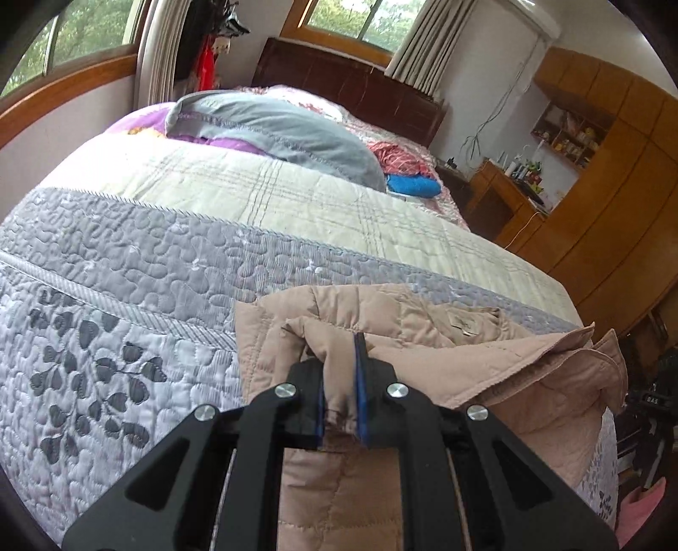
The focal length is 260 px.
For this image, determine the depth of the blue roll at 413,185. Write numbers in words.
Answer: One hundred thirty-two centimetres
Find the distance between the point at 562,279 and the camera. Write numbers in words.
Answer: One hundred thirty-eight centimetres
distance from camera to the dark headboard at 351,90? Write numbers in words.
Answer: One hundred eighty-eight centimetres
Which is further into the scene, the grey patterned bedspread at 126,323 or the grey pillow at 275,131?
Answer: The grey pillow
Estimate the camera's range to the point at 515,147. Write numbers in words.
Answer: Two hundred twenty-two centimetres
